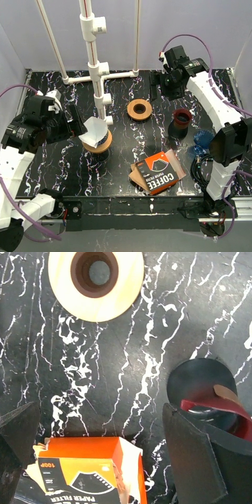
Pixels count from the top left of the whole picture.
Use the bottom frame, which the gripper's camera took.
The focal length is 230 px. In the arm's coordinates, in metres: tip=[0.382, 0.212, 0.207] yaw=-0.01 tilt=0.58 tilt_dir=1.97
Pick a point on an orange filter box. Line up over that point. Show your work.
Orange filter box: at (90, 467)
Where the gripper would land: (137, 348)
Error right in the picture ≈ -0.059 m
Error up in the picture ≈ -0.181 m
Picture right, in the arm's axes = (cos(yaw), sin(yaw)) = (cos(-0.01), sin(-0.01)) = (1.000, -0.010)
Picture up, in the arm's axes = (-sin(yaw), cos(yaw)) = (0.010, 1.000)
Move = error right × picture right + error up × picture up = -0.059 × (1.000, -0.010) + (-0.181) × (0.010, 1.000) = (-0.061, -0.180) m
Target = tip + move = (0.382, 0.212) + (-0.061, -0.180) = (0.321, 0.032) m
Length of the move = √((-0.061)² + (-0.180)²) = 0.190 m
Lined up before the move (within 0.02 m)? 0.190 ≥ 0.02, so no
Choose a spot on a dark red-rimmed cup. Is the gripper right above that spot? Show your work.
Dark red-rimmed cup: at (213, 399)
Where the gripper would land: (137, 348)
Error right in the picture ≈ 0.089 m
Error up in the picture ≈ -0.026 m
Picture right, in the arm's axes = (cos(yaw), sin(yaw)) = (cos(-0.01), sin(-0.01)) = (1.000, -0.010)
Picture up, in the arm's axes = (-sin(yaw), cos(yaw)) = (0.010, 1.000)
Move = error right × picture right + error up × picture up = 0.089 × (1.000, -0.010) + (-0.026) × (0.010, 1.000) = (0.089, -0.027) m
Target = tip + move = (0.382, 0.212) + (0.089, -0.027) = (0.471, 0.185) m
Length of the move = √(0.089² + (-0.027)²) = 0.093 m
Lined up (within 0.02 m)? 0.093 ≥ 0.02, so no
